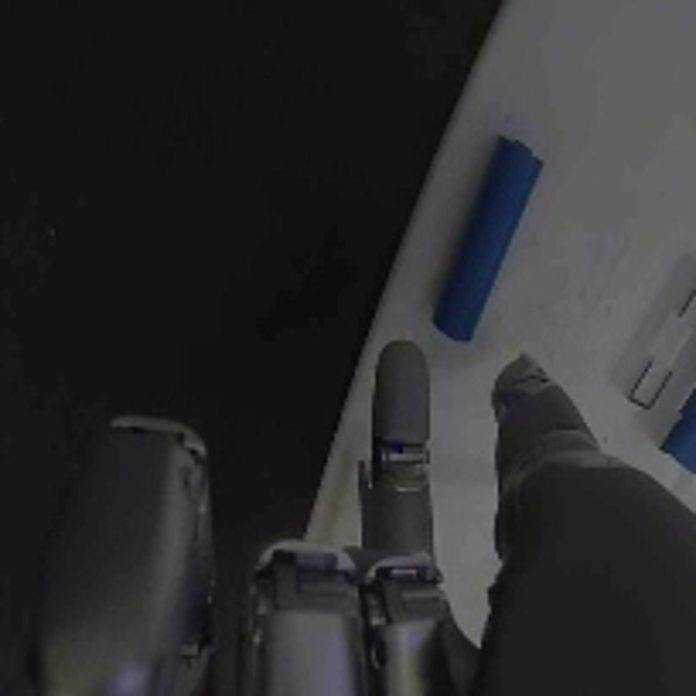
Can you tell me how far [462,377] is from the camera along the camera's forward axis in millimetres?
163

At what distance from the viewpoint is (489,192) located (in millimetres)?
124

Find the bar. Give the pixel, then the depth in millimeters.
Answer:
(486,237), 127 millimeters

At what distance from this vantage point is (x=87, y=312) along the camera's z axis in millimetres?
136

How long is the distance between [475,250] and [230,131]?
0.072 metres

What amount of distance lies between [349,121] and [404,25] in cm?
2.5

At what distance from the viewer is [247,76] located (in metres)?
0.117

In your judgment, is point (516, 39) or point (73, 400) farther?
point (73, 400)

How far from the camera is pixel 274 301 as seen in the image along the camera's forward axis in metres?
0.144

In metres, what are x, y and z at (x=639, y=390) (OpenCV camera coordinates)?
(0.125, 0.010, 0.172)

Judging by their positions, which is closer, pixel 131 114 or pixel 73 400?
pixel 131 114

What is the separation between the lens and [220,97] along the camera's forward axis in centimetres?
11.8

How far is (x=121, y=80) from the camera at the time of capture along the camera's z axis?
0.368 ft

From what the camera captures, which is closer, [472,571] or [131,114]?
[131,114]

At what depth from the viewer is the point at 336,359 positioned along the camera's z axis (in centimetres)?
15.6

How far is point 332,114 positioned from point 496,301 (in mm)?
72

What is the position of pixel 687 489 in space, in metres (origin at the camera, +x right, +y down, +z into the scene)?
(0.212, 0.062, 0.228)

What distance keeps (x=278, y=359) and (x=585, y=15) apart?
12.7 centimetres
